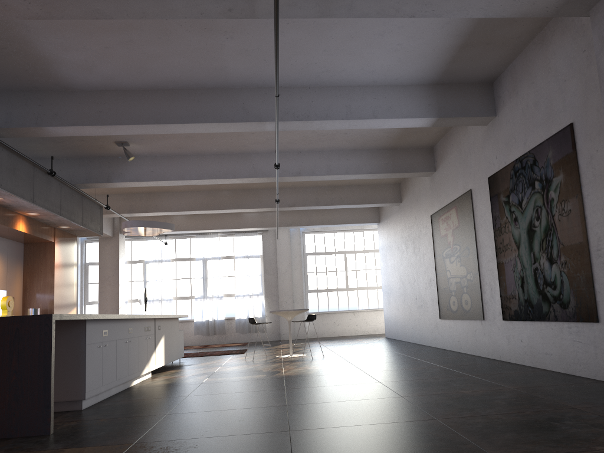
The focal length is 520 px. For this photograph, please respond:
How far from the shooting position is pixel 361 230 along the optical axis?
19.0 metres

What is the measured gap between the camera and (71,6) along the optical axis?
14.2ft

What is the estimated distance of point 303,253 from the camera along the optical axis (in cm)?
1868

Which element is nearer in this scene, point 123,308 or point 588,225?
point 588,225

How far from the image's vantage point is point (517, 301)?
7.04 metres

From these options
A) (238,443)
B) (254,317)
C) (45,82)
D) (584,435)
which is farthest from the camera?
(254,317)

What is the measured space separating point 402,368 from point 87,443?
4.59m

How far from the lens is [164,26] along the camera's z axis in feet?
18.3

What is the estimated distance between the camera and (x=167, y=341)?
9.28m

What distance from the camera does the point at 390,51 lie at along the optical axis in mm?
6423

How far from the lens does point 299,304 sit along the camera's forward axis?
18.1 m

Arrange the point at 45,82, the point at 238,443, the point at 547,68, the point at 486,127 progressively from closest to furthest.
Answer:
the point at 238,443 < the point at 547,68 < the point at 45,82 < the point at 486,127

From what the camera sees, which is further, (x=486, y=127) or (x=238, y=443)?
(x=486, y=127)

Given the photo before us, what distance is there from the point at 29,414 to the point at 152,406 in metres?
1.30

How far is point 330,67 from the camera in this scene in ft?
22.1

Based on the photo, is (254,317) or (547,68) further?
(254,317)

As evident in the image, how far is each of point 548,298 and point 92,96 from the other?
6.39 m

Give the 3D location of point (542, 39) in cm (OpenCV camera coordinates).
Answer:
(256, -232, 611)

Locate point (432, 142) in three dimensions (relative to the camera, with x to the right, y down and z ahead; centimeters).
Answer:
(209, -184, 1007)

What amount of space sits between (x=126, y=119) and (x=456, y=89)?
459cm

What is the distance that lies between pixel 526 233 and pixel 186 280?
13.6 metres

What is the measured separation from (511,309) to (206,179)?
19.4 feet

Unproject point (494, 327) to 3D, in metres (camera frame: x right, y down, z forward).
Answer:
(2.56, 1.35, 7.84)
